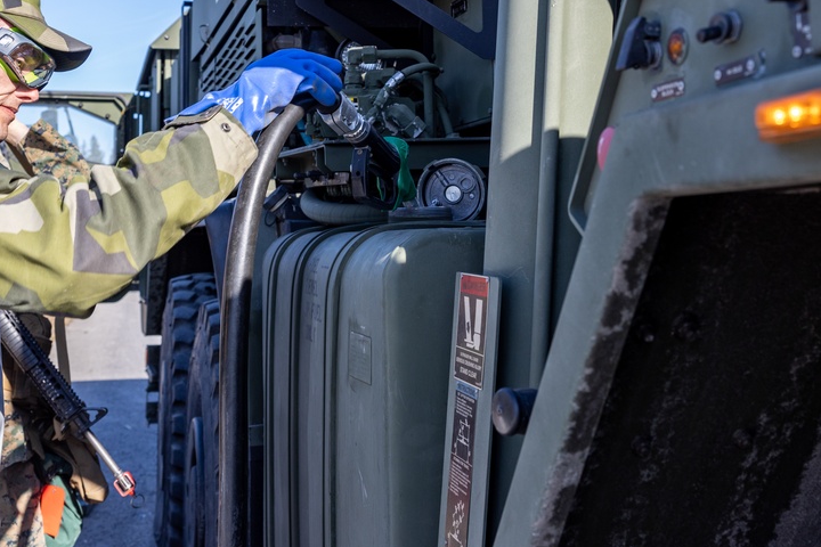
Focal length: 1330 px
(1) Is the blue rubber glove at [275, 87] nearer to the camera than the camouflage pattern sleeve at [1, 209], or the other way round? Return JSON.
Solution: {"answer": "camouflage pattern sleeve"}
